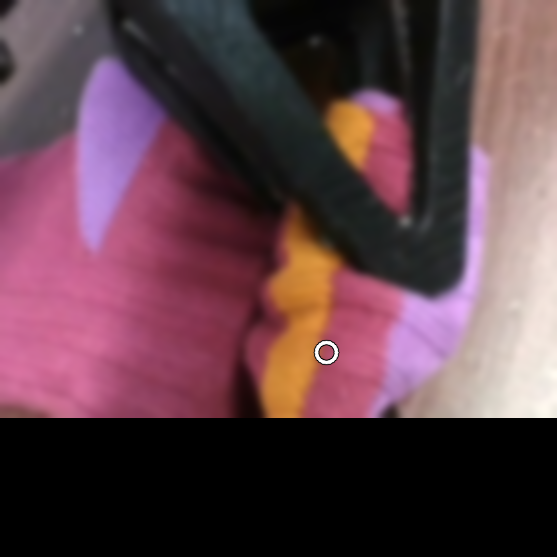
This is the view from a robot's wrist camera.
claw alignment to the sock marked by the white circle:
0 millimetres left and 27 millimetres up.
